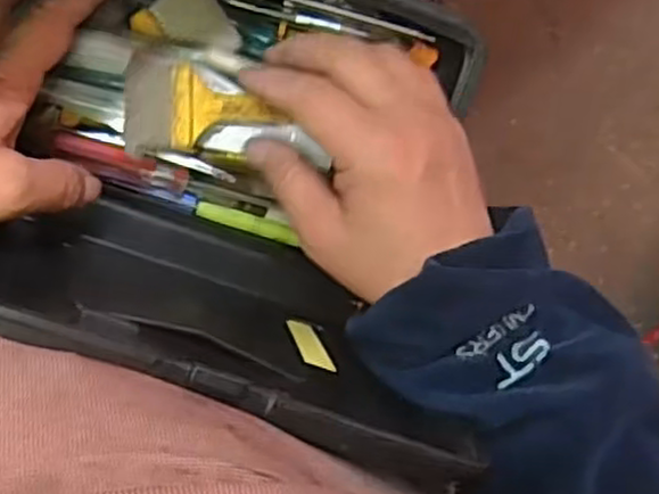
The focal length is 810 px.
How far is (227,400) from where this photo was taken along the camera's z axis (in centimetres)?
29.7

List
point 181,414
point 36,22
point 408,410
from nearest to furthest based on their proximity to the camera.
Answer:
point 181,414 < point 36,22 < point 408,410

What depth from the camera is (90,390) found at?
26.3 cm

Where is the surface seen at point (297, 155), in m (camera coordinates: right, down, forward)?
(-0.017, -0.045, 0.399)

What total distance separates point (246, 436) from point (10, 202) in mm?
140

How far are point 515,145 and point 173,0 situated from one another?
77.0 cm

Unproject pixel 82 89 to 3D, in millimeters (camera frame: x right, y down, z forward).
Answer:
(-131, -84, 413)

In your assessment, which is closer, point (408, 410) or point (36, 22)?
point (36, 22)

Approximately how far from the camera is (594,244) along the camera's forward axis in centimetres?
114.1

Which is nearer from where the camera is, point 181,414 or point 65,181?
point 181,414

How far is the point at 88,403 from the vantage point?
10.17 inches

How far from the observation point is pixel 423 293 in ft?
1.213

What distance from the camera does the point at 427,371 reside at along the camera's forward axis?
37.7cm

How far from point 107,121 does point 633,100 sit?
0.960 m

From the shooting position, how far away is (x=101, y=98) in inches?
16.42

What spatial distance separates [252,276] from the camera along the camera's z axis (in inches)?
17.85

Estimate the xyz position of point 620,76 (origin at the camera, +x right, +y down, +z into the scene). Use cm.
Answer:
(39.0, -23.5, 118.8)

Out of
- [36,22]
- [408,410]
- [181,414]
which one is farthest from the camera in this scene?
[408,410]

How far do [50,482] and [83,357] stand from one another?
0.175 ft

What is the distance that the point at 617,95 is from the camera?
119.7cm

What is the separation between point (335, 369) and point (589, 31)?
2.926 feet

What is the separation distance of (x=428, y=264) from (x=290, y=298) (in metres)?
0.116
